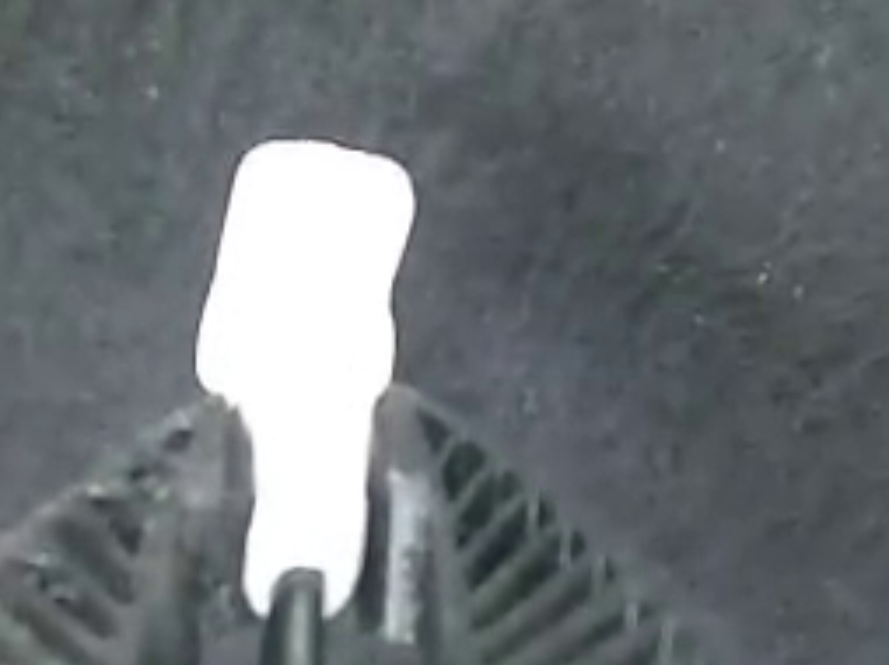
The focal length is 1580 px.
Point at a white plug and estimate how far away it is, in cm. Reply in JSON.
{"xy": [302, 278], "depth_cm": 13.7}
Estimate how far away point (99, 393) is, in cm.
16.9
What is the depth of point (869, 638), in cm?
17.4
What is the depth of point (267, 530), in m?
0.126
